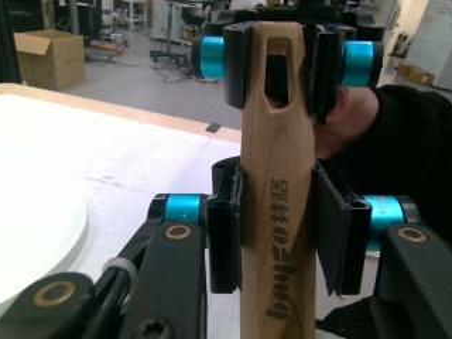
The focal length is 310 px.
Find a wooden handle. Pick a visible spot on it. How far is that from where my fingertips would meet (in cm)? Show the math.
Where the fingertips would meet: at (272, 189), depth ≈ 11.4 cm
Wooden handle: at (277, 141), depth ≈ 8.4 cm
Forward = object depth − fingertip depth = 8.4 − 11.4 = -3.0 cm
Right of the fingertips ≈ -0.1 cm
Down from the fingertips ≈ -1.5 cm
Distance = √(forward² + right² + down²) = √((-3.0)² + (-0.1)² + (-1.5)²) = 3.4 cm
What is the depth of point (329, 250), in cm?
7.8
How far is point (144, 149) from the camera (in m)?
0.46
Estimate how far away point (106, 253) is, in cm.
27.8
